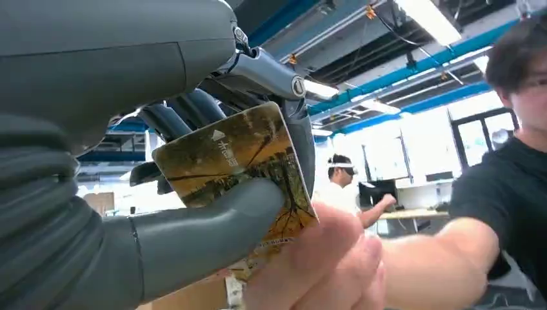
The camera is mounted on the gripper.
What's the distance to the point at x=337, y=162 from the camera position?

1.99 m from the camera.

